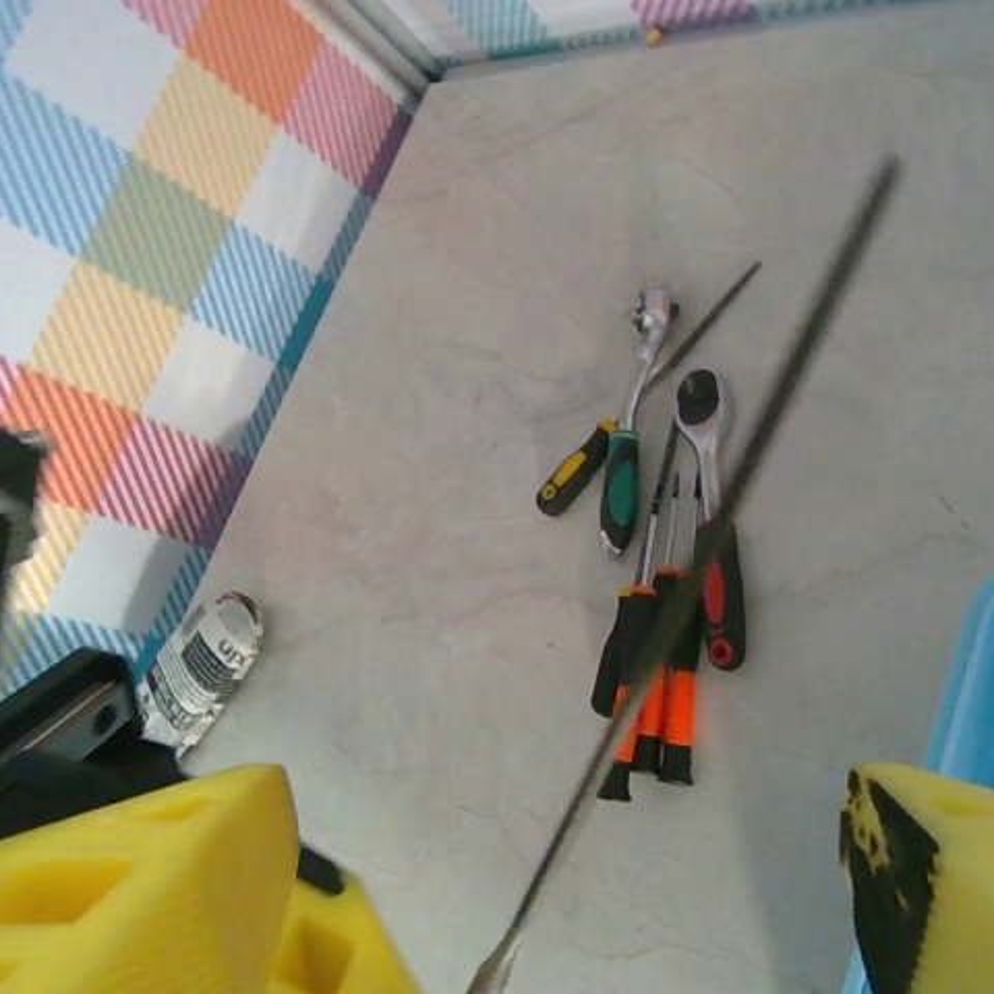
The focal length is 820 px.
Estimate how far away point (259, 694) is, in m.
0.556
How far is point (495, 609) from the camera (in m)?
0.453
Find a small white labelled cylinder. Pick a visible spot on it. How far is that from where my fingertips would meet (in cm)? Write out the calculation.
Where the fingertips would meet: at (566, 806), depth ≈ 9.3 cm
Small white labelled cylinder: at (201, 663), depth ≈ 55.1 cm
Forward = object depth − fingertip depth = 55.1 − 9.3 = 45.8 cm
Right of the fingertips ≈ -24.1 cm
Down from the fingertips ≈ 7.6 cm
Total distance = √(forward² + right² + down²) = √(45.8² + (-24.1)² + 7.6²) = 52.3 cm
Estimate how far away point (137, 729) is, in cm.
17.3
